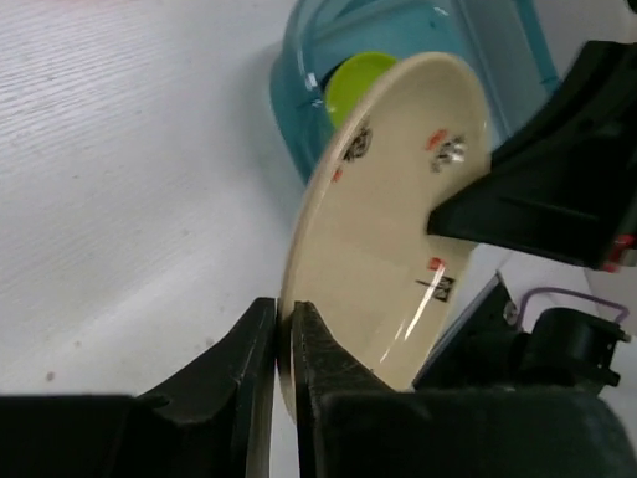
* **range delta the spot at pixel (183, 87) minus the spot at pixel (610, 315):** -406 mm
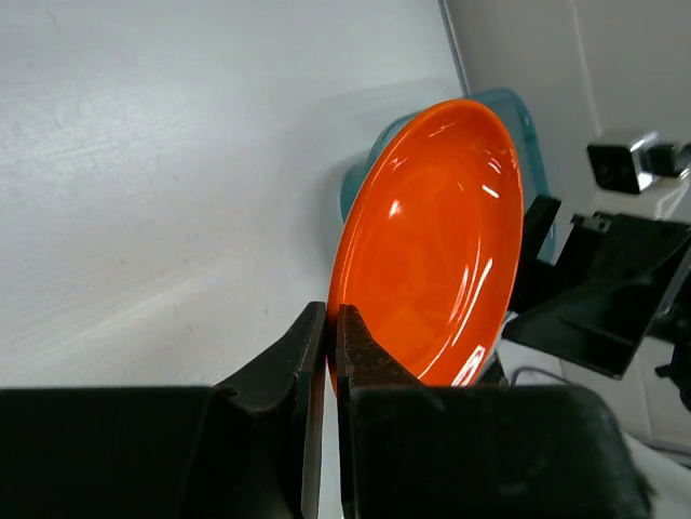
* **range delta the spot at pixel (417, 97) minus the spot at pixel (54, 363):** 281 mm
